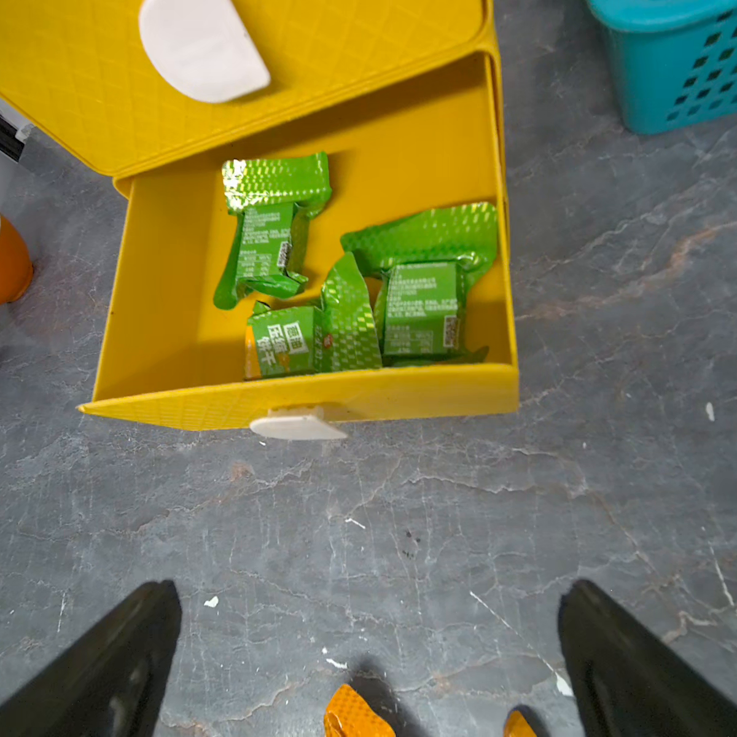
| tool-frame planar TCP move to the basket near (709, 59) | 171 millimeters right, 125 millimeters up |
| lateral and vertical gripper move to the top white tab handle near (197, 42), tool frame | 58 millimeters left, 117 millimeters up |
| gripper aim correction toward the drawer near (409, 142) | 21 millimeters right, 90 millimeters up |
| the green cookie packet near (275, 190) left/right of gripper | Left |
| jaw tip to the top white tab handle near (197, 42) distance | 167 millimeters |
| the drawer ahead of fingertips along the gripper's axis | 193 millimeters |
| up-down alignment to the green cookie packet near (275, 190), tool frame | 67 millimeters up |
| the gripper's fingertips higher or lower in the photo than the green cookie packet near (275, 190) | Lower |
